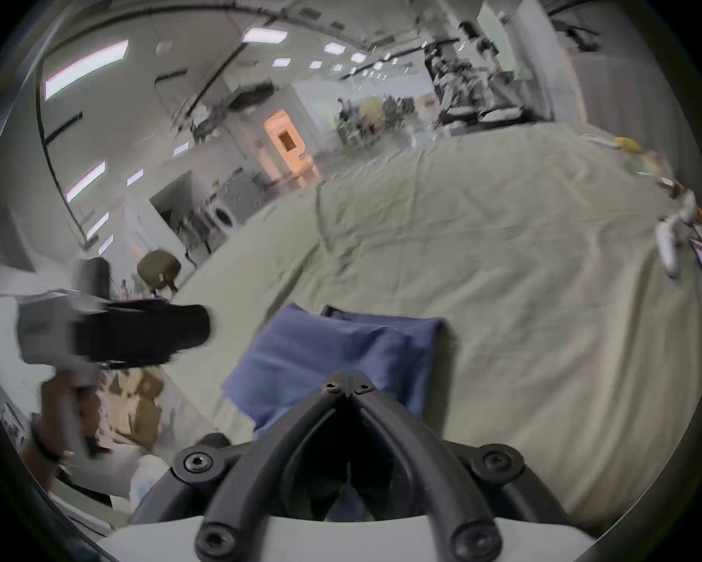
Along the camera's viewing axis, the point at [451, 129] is 239.3 centimeters out.
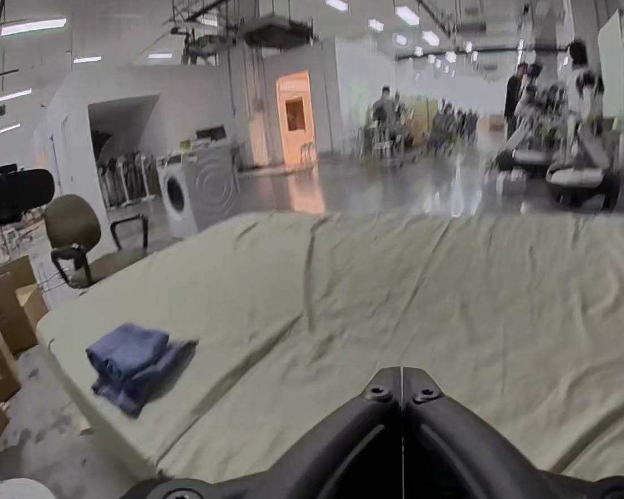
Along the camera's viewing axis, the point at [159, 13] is 560.4 centimeters out.
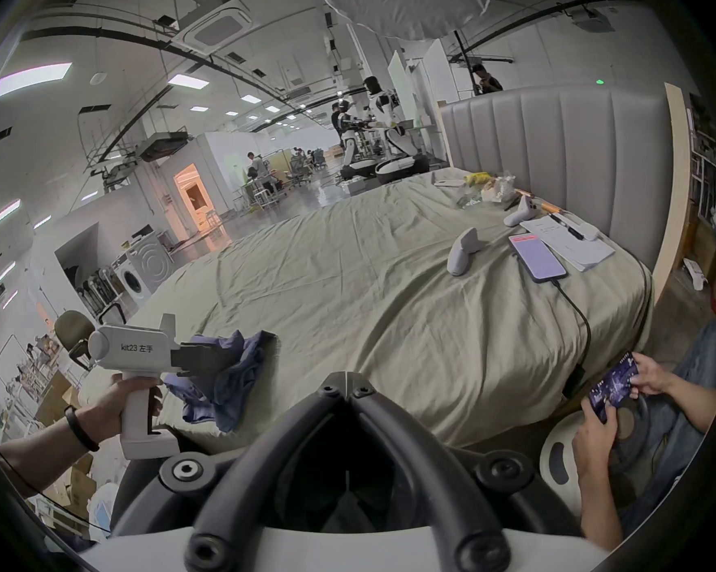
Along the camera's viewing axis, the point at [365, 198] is 106.7 centimeters out.
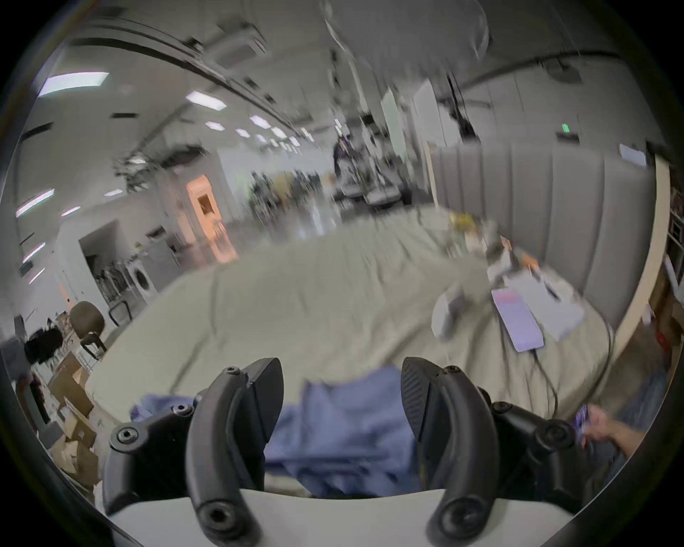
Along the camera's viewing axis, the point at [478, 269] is 49.8 centimeters out.
